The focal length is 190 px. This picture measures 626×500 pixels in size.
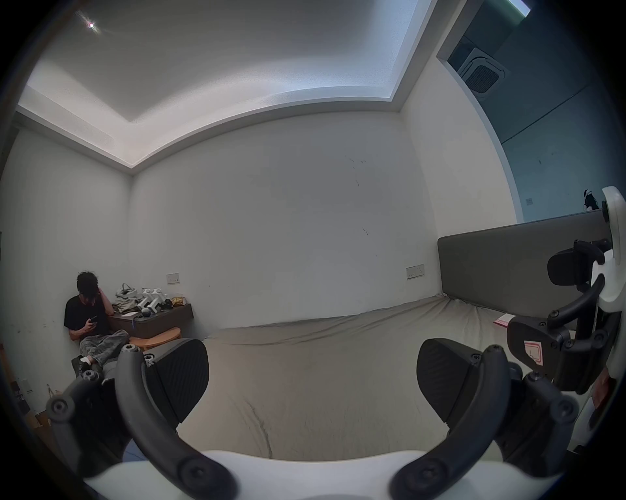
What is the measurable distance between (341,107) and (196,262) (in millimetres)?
1983

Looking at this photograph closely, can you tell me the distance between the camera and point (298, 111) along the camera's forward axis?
141.5 centimetres

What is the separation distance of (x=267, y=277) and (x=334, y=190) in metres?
0.887

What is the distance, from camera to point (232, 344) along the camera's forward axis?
3.547ft

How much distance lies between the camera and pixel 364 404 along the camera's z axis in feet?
1.532

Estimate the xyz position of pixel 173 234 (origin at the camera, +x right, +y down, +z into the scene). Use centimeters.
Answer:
(-135.9, -16.1, 146.2)

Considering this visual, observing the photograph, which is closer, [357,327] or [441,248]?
[357,327]

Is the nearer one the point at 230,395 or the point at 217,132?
the point at 230,395

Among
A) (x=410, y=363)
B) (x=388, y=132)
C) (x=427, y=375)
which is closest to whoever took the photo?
(x=427, y=375)

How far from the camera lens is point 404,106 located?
52.66 inches

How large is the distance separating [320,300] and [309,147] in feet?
4.279

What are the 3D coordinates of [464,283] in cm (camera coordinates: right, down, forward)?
(111.8, 24.1, 105.5)

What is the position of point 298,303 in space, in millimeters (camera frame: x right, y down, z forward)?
(-120, 421, 1421)

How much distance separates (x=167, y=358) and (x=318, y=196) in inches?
58.27

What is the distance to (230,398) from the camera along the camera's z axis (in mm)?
541

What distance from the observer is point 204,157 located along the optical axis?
4.869 ft

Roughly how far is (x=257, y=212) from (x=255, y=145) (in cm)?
65.7

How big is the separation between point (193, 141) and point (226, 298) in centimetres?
162.7

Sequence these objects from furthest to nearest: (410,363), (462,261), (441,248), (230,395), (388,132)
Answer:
(388,132) > (441,248) > (462,261) > (410,363) > (230,395)

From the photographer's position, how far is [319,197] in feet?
4.751

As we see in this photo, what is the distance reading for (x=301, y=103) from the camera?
133.3 centimetres

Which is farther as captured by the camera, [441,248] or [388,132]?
[388,132]

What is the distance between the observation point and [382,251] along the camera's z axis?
142.3cm
